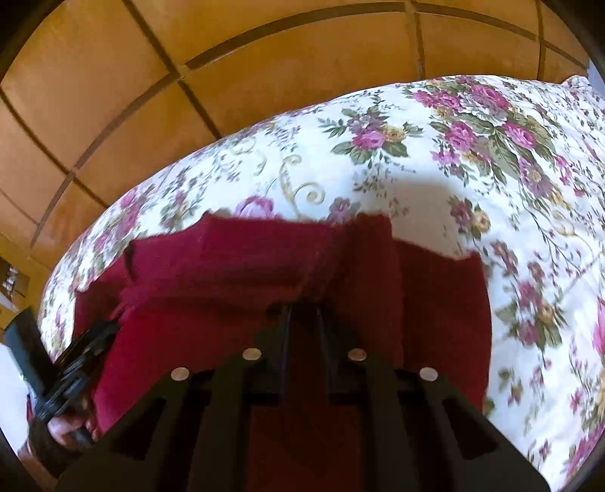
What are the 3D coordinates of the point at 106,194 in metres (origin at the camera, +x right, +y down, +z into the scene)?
(-0.480, -0.146, 0.405)

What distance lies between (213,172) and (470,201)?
277 mm

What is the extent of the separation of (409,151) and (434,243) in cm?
9.9

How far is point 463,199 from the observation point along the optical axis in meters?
0.155

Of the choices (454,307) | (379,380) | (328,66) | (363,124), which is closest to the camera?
(379,380)

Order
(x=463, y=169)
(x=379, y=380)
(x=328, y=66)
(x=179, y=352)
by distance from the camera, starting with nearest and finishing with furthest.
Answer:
1. (x=379, y=380)
2. (x=179, y=352)
3. (x=463, y=169)
4. (x=328, y=66)

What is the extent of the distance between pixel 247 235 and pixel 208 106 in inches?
11.39

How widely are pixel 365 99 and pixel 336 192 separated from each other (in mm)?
162

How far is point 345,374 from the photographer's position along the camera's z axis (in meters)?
0.070

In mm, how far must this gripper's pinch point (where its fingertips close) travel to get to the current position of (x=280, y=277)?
29

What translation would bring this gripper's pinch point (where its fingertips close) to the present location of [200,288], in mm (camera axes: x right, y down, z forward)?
(-74, -12, 25)

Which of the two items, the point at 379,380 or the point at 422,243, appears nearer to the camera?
the point at 379,380

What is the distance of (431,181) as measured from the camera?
17.0cm

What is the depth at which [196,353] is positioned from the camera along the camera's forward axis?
132mm

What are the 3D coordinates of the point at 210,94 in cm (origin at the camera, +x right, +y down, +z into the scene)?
(-14.8, -25.7, 28.6)

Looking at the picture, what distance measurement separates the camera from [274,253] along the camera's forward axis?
155 millimetres

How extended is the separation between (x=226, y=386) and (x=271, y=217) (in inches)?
6.06

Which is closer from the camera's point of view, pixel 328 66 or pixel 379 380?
pixel 379 380

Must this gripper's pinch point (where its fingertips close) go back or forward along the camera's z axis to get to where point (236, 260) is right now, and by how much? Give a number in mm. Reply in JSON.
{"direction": "forward", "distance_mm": 29}

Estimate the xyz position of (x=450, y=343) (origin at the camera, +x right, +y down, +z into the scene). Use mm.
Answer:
(77, 47, 96)

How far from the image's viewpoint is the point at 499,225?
0.439 ft

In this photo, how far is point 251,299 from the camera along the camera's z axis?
0.136 m

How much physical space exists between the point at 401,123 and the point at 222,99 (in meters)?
0.276

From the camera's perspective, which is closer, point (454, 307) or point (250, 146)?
point (454, 307)

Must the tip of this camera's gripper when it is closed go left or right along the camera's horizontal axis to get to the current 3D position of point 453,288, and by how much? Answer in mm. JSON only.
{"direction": "right", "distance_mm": 84}

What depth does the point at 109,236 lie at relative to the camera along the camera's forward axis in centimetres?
30.4

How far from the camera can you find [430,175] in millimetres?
173
